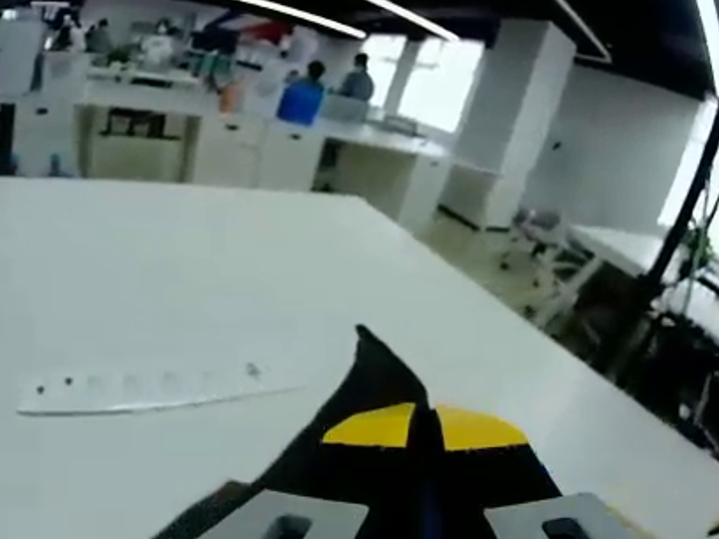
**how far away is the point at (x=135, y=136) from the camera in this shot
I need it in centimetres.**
359.3 cm

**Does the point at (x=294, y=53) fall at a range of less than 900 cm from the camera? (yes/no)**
Yes

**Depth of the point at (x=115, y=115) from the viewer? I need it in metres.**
3.412 m

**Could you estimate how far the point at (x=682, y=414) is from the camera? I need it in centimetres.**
109.1 cm

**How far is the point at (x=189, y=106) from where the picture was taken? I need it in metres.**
1.920 m

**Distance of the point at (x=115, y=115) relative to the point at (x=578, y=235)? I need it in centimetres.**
465.4 cm

